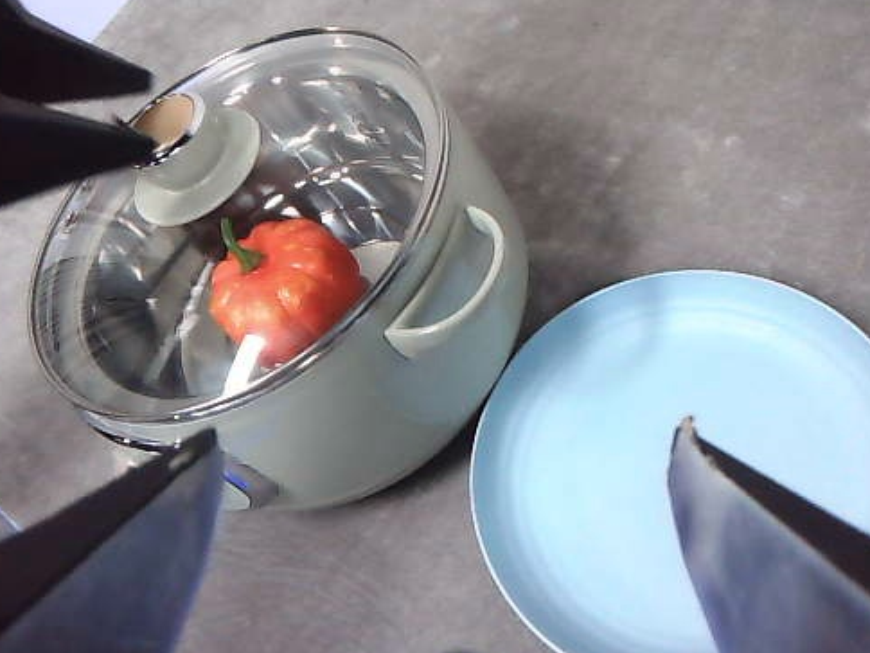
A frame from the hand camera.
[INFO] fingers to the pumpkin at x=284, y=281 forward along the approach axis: 27.4 centimetres
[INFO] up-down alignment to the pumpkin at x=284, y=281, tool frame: Down 7.3 centimetres
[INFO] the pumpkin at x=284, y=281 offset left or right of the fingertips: Left 8.3 centimetres
